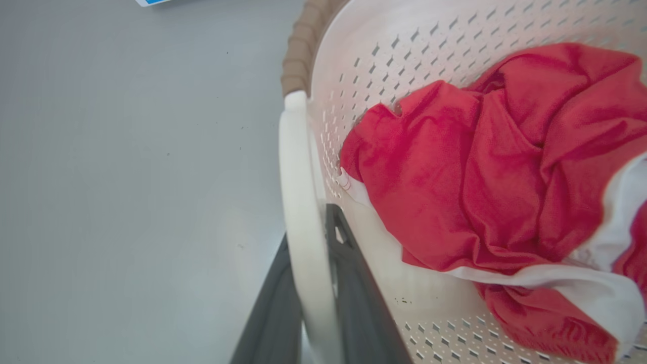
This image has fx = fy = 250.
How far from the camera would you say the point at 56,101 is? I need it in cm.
I'd say 25.6 cm.
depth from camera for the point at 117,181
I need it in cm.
I'd estimate 24.7 cm.
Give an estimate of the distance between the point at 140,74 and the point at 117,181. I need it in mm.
About 111 mm, straight-line.
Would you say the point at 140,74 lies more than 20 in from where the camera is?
Nope.
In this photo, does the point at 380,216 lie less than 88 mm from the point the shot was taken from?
Nope.
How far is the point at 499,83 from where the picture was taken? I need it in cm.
Its depth is about 18.1 cm.
